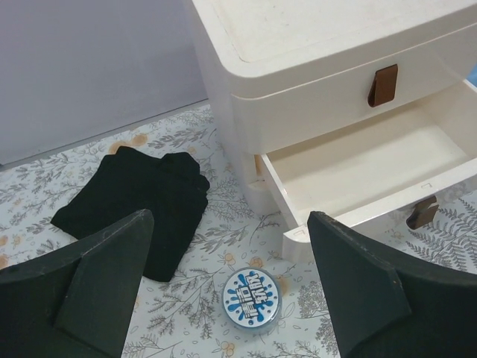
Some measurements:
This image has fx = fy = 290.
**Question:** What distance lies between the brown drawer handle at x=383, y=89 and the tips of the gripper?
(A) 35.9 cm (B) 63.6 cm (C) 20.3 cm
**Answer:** (C)

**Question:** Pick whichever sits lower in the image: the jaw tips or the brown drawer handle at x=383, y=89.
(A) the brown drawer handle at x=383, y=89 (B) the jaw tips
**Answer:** (B)

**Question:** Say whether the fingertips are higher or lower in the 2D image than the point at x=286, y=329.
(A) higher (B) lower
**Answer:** (A)

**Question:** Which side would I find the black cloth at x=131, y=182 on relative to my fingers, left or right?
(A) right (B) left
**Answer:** (B)

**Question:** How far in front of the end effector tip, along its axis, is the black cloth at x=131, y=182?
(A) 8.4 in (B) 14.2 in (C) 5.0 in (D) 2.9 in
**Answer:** (A)

